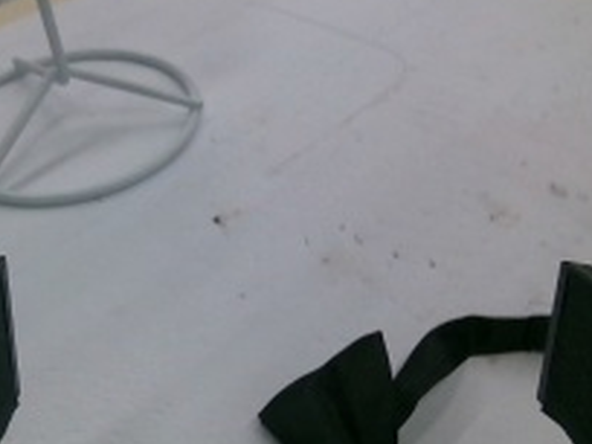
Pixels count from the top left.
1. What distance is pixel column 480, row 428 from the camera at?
about 0.202 metres
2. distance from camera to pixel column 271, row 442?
about 0.195 metres
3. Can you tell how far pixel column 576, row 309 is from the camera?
about 0.086 metres
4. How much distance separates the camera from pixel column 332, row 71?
about 0.362 metres
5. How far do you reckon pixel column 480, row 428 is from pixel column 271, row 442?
about 0.065 metres
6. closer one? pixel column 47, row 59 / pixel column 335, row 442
pixel column 335, row 442
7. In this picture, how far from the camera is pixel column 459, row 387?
about 0.213 metres
